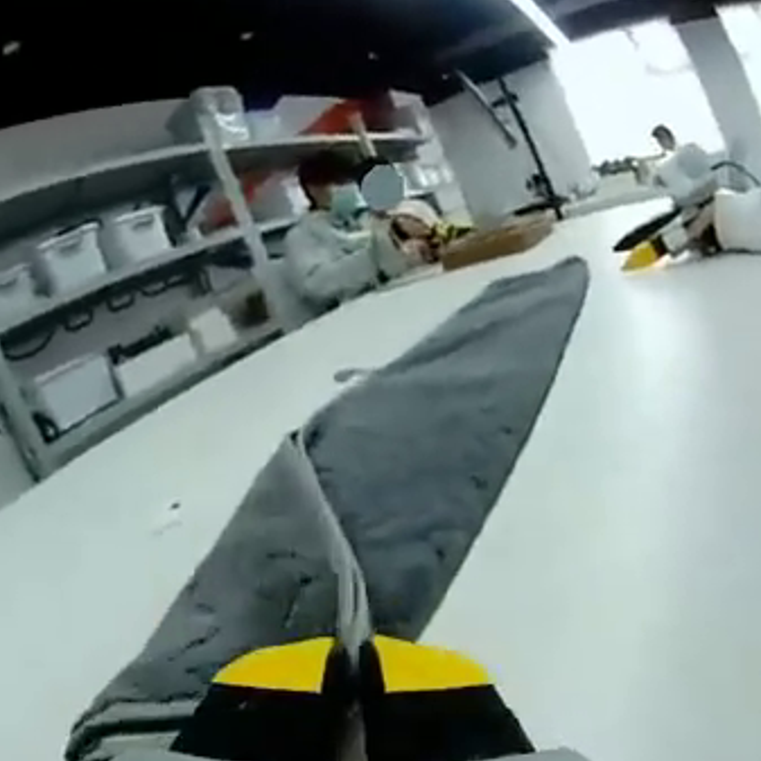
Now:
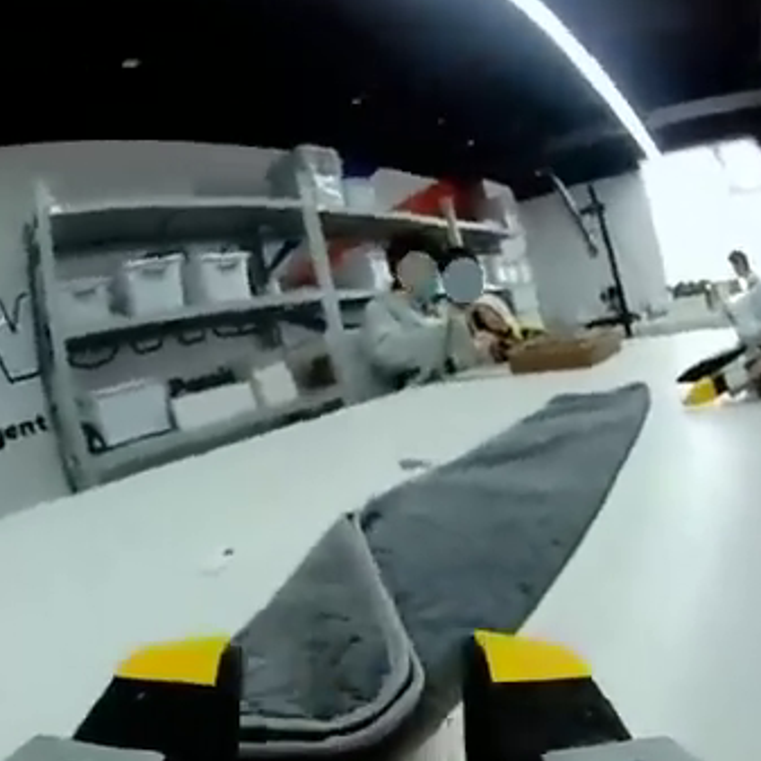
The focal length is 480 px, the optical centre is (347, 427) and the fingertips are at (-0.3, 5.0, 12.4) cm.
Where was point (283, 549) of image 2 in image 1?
[228, 489]
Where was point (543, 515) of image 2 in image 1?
[489, 404]
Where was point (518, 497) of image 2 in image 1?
[460, 388]
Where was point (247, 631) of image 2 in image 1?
[195, 581]
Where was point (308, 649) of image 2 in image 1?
[259, 597]
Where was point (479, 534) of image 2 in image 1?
[424, 433]
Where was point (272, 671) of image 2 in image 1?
[227, 628]
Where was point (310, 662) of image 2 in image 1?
[263, 614]
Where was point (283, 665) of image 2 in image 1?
[237, 619]
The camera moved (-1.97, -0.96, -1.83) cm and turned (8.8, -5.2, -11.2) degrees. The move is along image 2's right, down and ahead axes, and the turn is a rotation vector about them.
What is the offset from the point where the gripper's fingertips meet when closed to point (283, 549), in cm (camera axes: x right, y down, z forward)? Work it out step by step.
In image 1: (228, 489)
Lens distortion: small
With the camera's turn undone = (228, 489) rotated by (-8.8, 5.2, 11.2) degrees = (253, 543)
Parallax in x = 253 - 283 = -30 px
Pixels from centre = 253 - 347 = -94 px
Depth = (focal length * move right - pixels from centre * move ahead) / parallax = (480 * (-1.97) - (-94) * (-1.83)) / (-30) = (-945.6 - 172.02) / (-30) = -1117.62 / (-30) = 37.3 cm
Right of the camera ~ -5.2 cm
Down from the camera ~ 9.8 cm
From the fingertips = (right, down, depth) - fingertips = (-5.2, 9.8, 37.3) - (-0.3, 5.0, 12.4) = (-4.9, 4.8, 24.9) cm
Is that point where the fingertips would close? no
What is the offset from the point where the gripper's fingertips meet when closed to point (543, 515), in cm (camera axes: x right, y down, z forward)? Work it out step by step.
In image 1: (489, 404)
Lens distortion: too large to triangulate
Depth ~ 30.5 cm
Right of the camera ~ 13.4 cm
Down from the camera ~ 6.1 cm
From the fingertips = (right, down, depth) - fingertips = (13.4, 6.1, 30.5) - (-0.3, 5.0, 12.4) = (13.7, 1.1, 18.1) cm
Is that point where the fingertips would close? no
